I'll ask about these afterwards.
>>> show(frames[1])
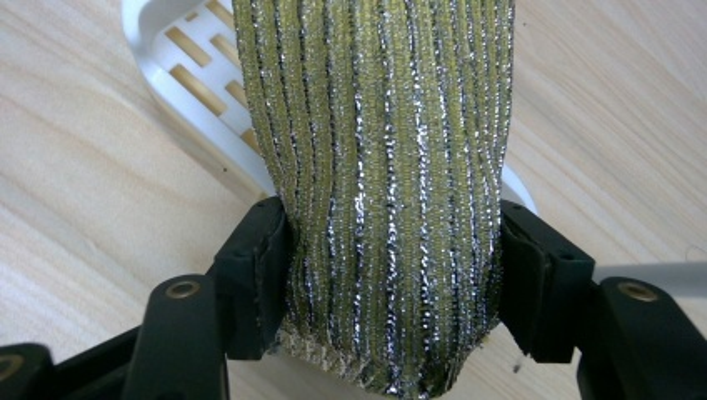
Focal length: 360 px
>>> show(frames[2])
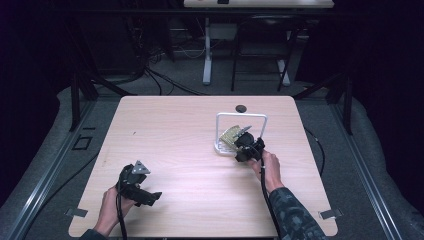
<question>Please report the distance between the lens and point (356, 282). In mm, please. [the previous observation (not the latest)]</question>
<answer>72 millimeters.</answer>
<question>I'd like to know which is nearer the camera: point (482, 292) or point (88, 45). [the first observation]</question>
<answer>Point (482, 292).</answer>
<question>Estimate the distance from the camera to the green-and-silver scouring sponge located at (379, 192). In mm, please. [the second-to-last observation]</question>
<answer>69 millimeters.</answer>
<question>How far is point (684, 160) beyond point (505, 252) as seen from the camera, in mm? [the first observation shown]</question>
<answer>124 millimeters.</answer>
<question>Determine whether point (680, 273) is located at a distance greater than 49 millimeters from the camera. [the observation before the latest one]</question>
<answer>Yes.</answer>
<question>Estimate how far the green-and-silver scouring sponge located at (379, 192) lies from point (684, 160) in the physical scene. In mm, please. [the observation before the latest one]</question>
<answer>229 millimeters.</answer>
